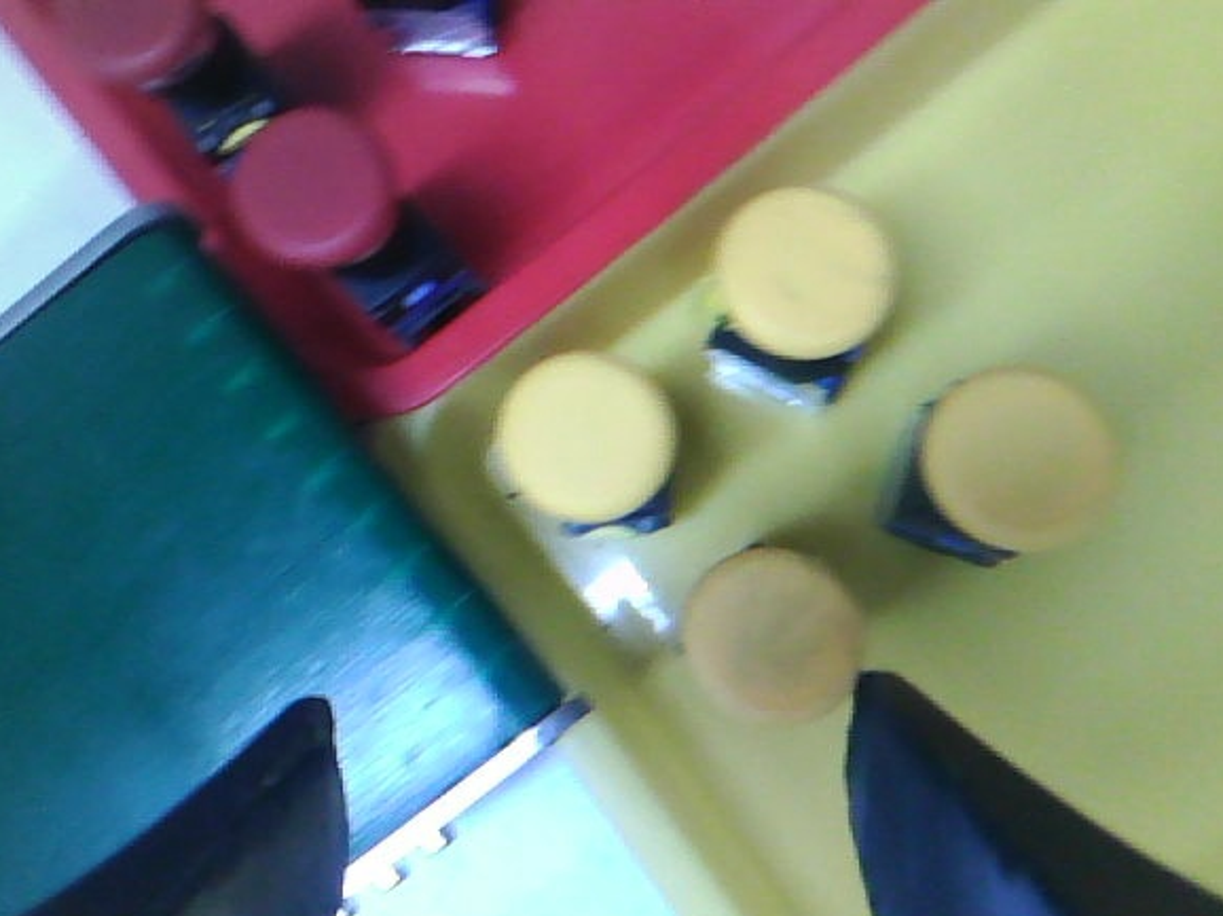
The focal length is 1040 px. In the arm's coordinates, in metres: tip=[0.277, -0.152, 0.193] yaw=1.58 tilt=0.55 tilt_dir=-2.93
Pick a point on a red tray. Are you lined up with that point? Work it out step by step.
Red tray: pixel (551, 149)
Where the gripper would land: (685, 706)
Gap right in the picture: about -0.032 m
Gap up in the picture: about 0.164 m
Picture right, in the arm's axes = (cos(yaw), sin(yaw)) = (cos(1.58), sin(1.58)) = (-0.009, 1.000)
Picture up, in the arm's axes = (-sin(yaw), cos(yaw)) = (-1.000, -0.009)
Move = gap right * picture right + gap up * picture up = -0.032 * (-0.009, 1.000) + 0.164 * (-1.000, -0.009) = (-0.164, -0.033) m
New position = tip + move = (0.277, -0.152) + (-0.164, -0.033) = (0.113, -0.185) m
Distance to move = sqrt((-0.164)^2 + (-0.033)^2) = 0.167 m
Lined up (within 0.02 m)? 0.167 >= 0.02, so no
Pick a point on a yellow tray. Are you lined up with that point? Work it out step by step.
Yellow tray: pixel (1059, 159)
Where the gripper would land: (685, 706)
Gap right in the picture: about 0.110 m
Gap up in the picture: about 0.149 m
Picture right, in the arm's axes = (cos(yaw), sin(yaw)) = (cos(1.58), sin(1.58)) = (-0.009, 1.000)
Picture up, in the arm's axes = (-sin(yaw), cos(yaw)) = (-1.000, -0.009)
Move = gap right * picture right + gap up * picture up = 0.110 * (-0.009, 1.000) + 0.149 * (-1.000, -0.009) = (-0.150, 0.109) m
New position = tip + move = (0.277, -0.152) + (-0.150, 0.109) = (0.127, -0.043) m
Distance to move = sqrt((-0.150)^2 + 0.109^2) = 0.185 m
Lined up (within 0.02 m)? 0.185 >= 0.02, so no
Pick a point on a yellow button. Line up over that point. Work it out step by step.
Yellow button: pixel (805, 259)
Where the gripper would land: (685, 706)
Gap right in the picture: about 0.034 m
Gap up in the picture: about 0.098 m
Picture right, in the arm's axes = (cos(yaw), sin(yaw)) = (cos(1.58), sin(1.58)) = (-0.009, 1.000)
Picture up, in the arm's axes = (-sin(yaw), cos(yaw)) = (-1.000, -0.009)
Move = gap right * picture right + gap up * picture up = 0.034 * (-0.009, 1.000) + 0.098 * (-1.000, -0.009) = (-0.098, 0.033) m
New position = tip + move = (0.277, -0.152) + (-0.098, 0.033) = (0.179, -0.119) m
Distance to move = sqrt((-0.098)^2 + 0.033^2) = 0.103 m
Lined up to begin with (within 0.02 m)? 0.103 >= 0.02, so no
